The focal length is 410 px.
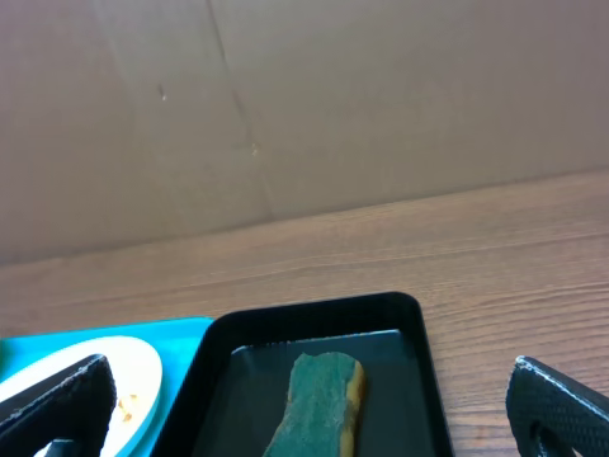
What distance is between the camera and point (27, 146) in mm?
640

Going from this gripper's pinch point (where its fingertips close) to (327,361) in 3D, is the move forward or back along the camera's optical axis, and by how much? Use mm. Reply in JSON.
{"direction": "forward", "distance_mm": 216}

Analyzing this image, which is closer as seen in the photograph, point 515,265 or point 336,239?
point 515,265

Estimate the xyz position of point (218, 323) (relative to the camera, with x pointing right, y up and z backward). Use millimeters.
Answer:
(-77, -85, -371)

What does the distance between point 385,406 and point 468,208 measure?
0.34 meters

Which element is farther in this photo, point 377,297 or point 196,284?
point 196,284

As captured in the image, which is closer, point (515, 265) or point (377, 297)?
point (377, 297)

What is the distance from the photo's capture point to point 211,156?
2.015ft

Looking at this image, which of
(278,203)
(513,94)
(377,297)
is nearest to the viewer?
(377,297)

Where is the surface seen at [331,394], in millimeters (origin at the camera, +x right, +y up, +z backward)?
(19, -116, -288)

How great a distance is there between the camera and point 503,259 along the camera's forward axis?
431 millimetres

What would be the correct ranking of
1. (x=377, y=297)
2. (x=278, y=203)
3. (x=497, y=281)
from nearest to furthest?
(x=377, y=297), (x=497, y=281), (x=278, y=203)

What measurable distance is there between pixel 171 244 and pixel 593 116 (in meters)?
0.64

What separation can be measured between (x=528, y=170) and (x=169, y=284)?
1.711 ft

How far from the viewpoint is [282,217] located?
651mm

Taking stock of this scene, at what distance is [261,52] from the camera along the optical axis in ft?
1.76

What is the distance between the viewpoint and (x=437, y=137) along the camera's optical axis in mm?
567

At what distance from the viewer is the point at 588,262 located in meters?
0.40

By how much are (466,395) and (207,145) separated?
472 mm

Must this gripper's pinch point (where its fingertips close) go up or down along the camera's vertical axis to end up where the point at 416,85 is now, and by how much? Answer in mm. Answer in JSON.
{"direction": "up", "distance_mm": 222}

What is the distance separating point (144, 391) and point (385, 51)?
0.47 m

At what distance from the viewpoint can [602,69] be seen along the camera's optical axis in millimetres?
506

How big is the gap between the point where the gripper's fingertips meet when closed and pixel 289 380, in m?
0.23

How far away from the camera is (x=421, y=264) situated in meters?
0.46

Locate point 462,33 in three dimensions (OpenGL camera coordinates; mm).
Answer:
(196, 241, -504)

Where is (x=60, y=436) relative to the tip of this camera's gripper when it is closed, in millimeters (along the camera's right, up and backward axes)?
(-47, -5, 18)

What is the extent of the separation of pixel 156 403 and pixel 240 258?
262 mm
